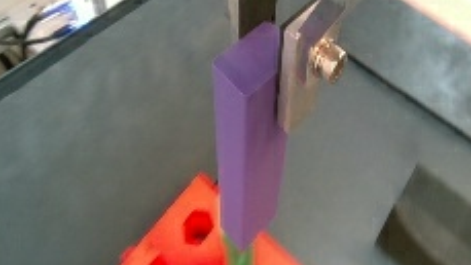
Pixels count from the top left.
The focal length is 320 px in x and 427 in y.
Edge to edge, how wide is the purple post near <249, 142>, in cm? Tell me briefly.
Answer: roughly 3.4 cm
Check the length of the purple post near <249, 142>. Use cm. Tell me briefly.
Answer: Somewhere around 10.2 cm.
